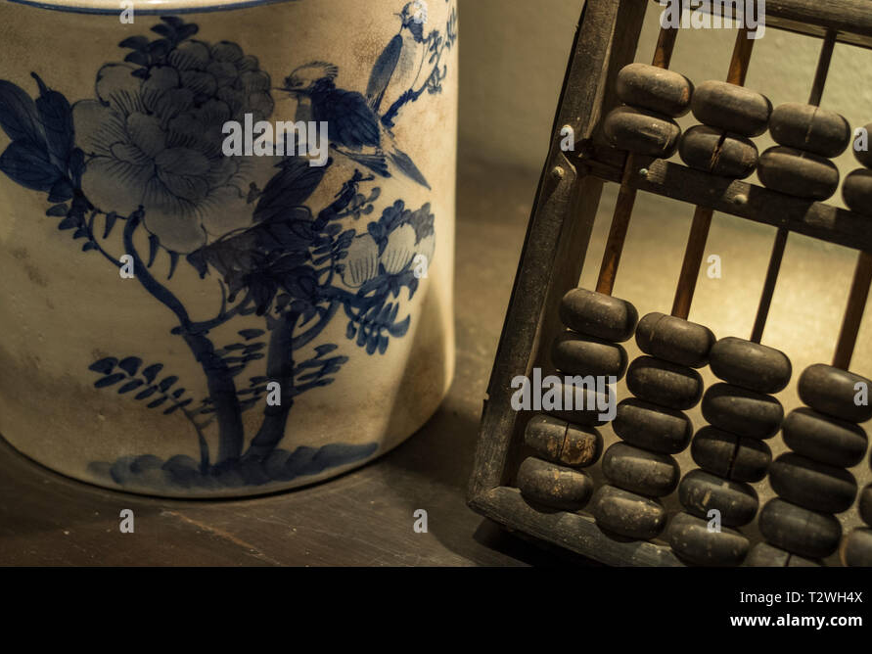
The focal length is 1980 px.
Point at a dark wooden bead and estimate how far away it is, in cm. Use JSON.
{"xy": [812, 484], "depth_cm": 46.1}
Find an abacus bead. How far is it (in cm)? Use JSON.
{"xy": [750, 365], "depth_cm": 46.7}
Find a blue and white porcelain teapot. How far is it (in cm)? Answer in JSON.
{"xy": [177, 107], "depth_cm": 48.1}
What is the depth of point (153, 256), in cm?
49.9
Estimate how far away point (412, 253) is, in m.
0.526
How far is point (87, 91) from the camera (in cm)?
48.3
